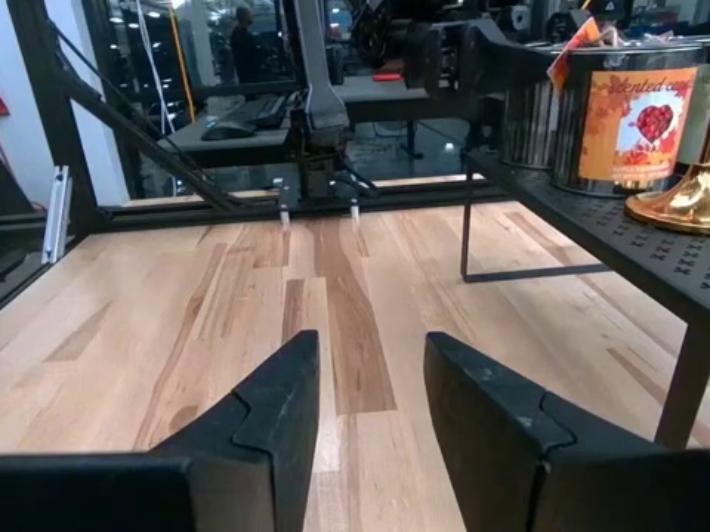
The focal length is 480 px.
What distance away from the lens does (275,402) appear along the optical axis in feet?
0.230

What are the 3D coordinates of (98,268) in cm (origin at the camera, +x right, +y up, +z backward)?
(-34.6, -0.3, -62.4)

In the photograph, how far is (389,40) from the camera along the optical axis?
50.2 centimetres

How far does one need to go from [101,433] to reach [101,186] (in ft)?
1.806

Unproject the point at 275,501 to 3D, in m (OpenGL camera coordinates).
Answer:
(-0.010, -0.030, -0.060)

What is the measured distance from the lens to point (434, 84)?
15.49 inches

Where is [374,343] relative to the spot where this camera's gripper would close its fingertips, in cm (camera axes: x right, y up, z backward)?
(1.3, -5.1, -32.3)

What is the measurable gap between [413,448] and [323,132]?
49.4 cm

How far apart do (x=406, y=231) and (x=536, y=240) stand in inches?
6.90

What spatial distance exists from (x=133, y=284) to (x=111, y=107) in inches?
12.21

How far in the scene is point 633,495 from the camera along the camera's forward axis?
45 millimetres

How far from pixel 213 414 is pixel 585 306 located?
1.575ft

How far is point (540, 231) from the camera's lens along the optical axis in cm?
67.5

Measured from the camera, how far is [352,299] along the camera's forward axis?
51.3 centimetres

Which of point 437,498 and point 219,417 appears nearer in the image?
point 219,417

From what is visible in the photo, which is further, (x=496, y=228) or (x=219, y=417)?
(x=496, y=228)

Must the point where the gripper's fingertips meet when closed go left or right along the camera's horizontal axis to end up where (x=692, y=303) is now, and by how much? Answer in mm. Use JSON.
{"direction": "right", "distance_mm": 127}

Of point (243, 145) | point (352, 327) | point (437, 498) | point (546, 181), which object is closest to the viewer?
point (437, 498)

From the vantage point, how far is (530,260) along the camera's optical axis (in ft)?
1.923

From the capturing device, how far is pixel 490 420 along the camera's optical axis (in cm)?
7.3

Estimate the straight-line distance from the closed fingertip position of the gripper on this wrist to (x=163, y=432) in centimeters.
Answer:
28.5

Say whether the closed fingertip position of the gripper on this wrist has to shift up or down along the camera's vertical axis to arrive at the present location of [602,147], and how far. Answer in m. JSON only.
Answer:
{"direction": "up", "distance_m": 0.097}

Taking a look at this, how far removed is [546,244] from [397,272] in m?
0.206

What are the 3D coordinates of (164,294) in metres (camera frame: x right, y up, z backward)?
(-0.221, -0.033, -0.544)

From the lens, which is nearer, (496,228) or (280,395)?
(280,395)

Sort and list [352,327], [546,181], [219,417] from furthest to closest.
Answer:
1. [352,327]
2. [546,181]
3. [219,417]

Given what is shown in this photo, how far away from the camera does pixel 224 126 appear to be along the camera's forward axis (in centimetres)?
122.1
